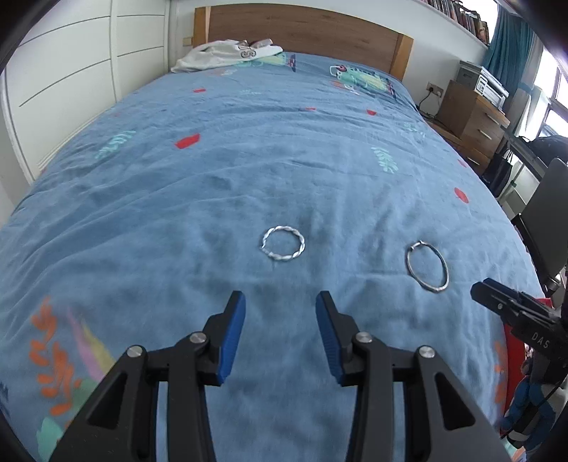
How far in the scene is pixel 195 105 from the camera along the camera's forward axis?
0.427m

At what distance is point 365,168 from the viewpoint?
320mm

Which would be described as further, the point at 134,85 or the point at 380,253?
the point at 134,85

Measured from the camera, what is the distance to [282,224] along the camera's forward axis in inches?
8.73

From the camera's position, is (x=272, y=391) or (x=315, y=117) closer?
(x=272, y=391)

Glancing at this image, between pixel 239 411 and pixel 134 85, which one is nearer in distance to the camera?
pixel 239 411

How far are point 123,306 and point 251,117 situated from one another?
1.272ft

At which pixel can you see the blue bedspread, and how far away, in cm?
[248,170], 26.7 cm

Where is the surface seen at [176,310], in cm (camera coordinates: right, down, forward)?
(-8.5, 5.7, 15.6)

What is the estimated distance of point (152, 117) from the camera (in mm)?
382

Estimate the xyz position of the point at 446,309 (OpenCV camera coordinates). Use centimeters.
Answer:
(18.2, 7.7, 17.9)

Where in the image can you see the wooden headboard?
(305, 28)

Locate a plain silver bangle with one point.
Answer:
[427, 267]

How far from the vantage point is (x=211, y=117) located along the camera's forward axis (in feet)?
1.213

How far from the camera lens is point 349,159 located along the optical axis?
327 millimetres

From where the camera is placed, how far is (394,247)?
22.4cm

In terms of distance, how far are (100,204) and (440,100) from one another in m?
2.168

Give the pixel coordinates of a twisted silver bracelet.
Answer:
(283,243)

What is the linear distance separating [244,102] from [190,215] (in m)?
0.377

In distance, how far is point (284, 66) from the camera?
87.0 centimetres

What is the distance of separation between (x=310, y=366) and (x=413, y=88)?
1.936 m
